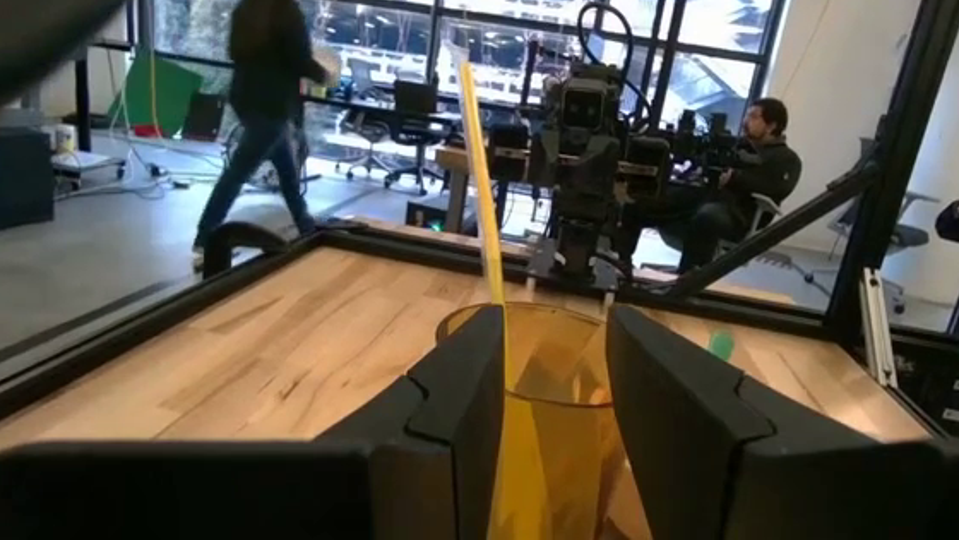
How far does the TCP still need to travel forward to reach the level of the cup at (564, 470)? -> 65 mm
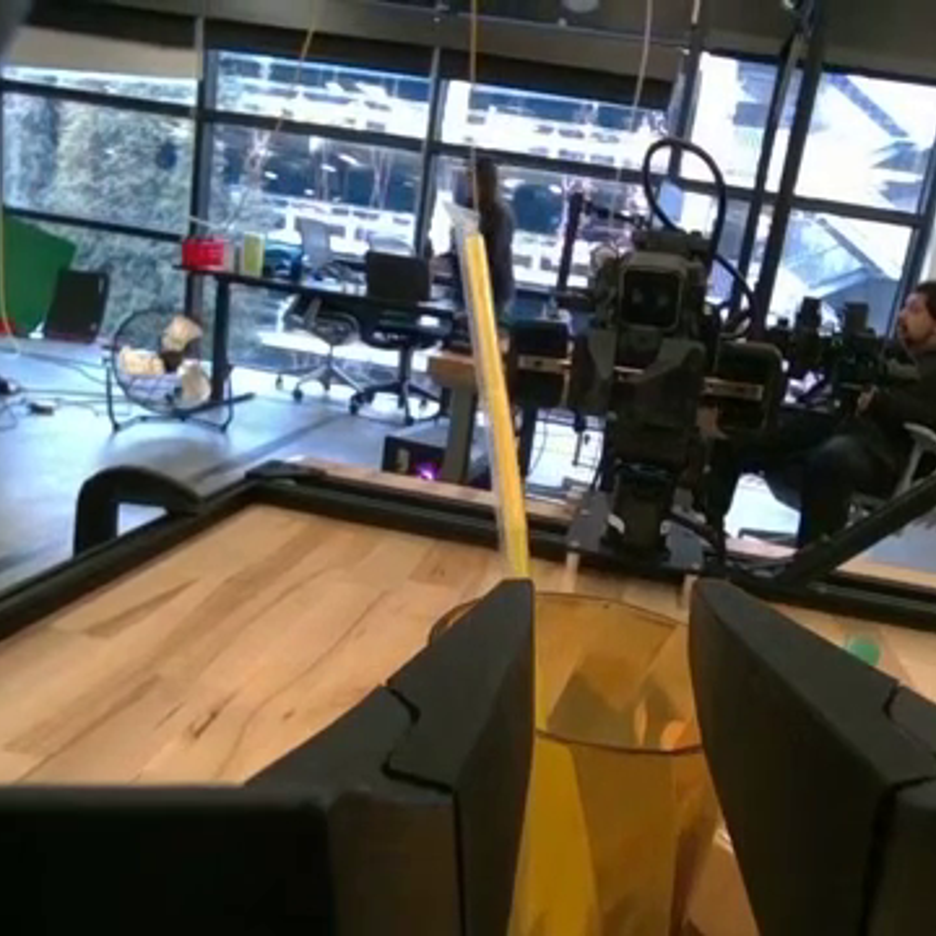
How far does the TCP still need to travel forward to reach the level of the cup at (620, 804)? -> 65 mm
